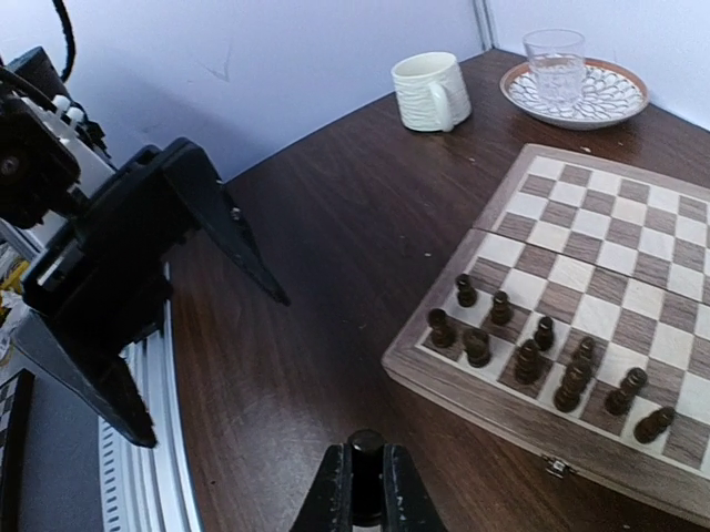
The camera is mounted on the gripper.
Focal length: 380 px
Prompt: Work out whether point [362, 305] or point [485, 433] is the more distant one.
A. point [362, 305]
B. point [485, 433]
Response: A

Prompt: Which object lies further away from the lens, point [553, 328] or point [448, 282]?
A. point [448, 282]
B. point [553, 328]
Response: A

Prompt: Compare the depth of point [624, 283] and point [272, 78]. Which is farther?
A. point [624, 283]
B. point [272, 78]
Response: B

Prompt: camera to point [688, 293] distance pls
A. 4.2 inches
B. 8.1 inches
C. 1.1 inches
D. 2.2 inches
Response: B

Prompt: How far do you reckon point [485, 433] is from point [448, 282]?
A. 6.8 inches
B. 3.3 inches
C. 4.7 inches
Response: C

